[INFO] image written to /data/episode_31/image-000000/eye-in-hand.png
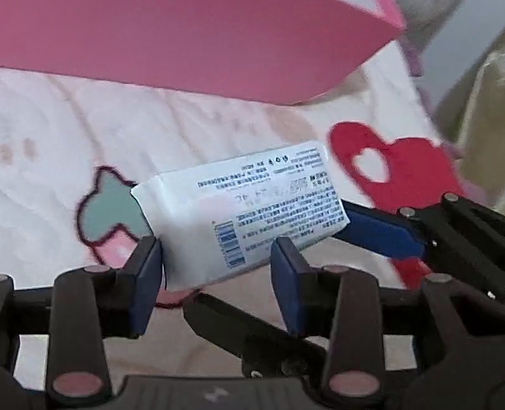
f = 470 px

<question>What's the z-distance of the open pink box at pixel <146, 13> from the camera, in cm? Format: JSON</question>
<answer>{"value_cm": 21.9}</answer>
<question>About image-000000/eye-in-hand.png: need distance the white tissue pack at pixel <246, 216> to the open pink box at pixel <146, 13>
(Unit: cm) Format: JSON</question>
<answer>{"value_cm": 12.5}</answer>
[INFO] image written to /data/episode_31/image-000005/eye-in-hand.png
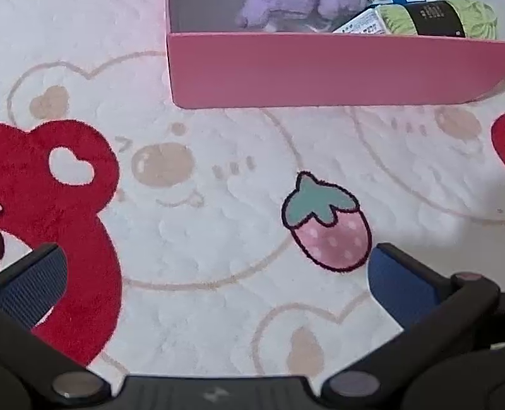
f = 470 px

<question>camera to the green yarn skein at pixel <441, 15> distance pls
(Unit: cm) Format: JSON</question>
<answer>{"value_cm": 34.1}</answer>
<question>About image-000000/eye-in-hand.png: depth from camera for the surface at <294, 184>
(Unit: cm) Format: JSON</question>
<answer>{"value_cm": 17.8}</answer>
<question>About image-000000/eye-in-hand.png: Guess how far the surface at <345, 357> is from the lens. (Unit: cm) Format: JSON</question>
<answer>{"value_cm": 7.1}</answer>
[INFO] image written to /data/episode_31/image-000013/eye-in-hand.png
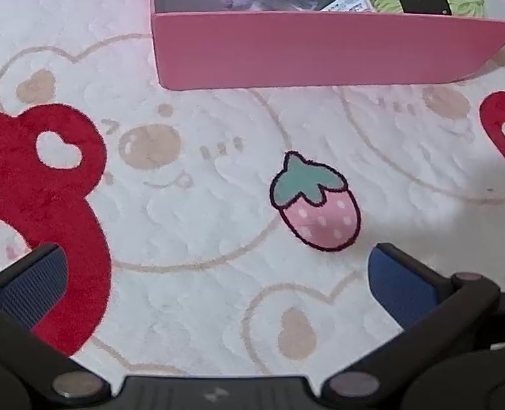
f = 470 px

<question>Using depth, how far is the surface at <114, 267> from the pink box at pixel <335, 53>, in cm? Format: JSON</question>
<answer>{"value_cm": 22.5}</answer>
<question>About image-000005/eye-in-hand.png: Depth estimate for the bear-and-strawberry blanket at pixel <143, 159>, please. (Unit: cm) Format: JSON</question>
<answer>{"value_cm": 36.0}</answer>
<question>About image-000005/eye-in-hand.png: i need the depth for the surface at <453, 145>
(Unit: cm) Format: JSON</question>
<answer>{"value_cm": 39.2}</answer>
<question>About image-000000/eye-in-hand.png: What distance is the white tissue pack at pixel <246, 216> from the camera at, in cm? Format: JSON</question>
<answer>{"value_cm": 16.4}</answer>
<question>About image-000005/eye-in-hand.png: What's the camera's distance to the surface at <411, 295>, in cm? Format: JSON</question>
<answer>{"value_cm": 12.2}</answer>
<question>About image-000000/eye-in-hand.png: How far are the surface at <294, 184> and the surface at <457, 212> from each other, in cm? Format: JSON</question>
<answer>{"value_cm": 8.2}</answer>
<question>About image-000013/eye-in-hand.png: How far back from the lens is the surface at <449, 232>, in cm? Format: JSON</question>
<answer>{"value_cm": 36.7}</answer>
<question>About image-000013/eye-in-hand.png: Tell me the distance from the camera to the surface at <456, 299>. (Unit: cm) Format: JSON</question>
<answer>{"value_cm": 8.9}</answer>
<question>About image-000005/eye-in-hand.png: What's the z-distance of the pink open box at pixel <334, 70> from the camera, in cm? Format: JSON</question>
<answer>{"value_cm": 32.9}</answer>
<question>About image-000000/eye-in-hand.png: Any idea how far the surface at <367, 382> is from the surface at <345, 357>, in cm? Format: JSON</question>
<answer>{"value_cm": 0.7}</answer>
